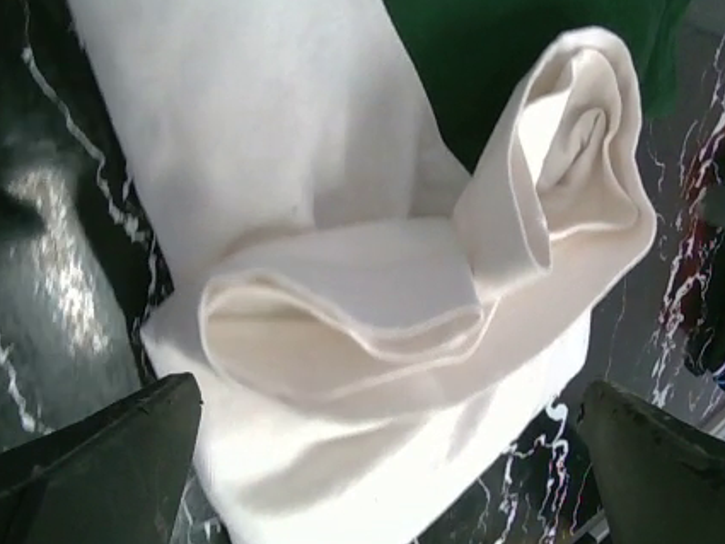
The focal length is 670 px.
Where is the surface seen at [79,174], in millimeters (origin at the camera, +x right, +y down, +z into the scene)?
(-72, -25, 174)

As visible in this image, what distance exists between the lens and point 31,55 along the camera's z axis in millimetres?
157

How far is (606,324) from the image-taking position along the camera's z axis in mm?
405

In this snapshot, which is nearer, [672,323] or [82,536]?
[82,536]

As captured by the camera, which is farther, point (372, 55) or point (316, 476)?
point (316, 476)

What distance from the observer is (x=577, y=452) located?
460mm

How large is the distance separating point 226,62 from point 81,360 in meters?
0.095

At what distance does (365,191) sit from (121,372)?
0.311 feet

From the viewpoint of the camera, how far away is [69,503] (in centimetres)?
9.2

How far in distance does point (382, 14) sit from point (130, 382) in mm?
134

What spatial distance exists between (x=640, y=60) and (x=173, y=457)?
0.242m

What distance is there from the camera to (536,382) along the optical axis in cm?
31.1

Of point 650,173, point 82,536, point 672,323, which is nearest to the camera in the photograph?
point 82,536

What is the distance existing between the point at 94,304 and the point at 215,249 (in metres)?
0.038

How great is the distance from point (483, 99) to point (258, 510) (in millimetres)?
165

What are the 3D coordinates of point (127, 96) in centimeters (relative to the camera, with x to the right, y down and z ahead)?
(-5.5, -4.1, 16.1)

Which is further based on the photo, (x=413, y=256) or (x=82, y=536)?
(x=413, y=256)

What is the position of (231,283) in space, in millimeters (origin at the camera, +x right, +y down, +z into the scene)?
(-33, 3, 169)

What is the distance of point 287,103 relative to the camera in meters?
0.183

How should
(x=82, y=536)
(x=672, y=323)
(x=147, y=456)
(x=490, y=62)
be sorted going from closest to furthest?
(x=82, y=536)
(x=147, y=456)
(x=490, y=62)
(x=672, y=323)

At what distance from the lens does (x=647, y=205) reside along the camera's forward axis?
0.772 feet

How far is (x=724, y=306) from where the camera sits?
0.530 meters

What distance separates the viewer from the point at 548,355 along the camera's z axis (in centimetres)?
31.1
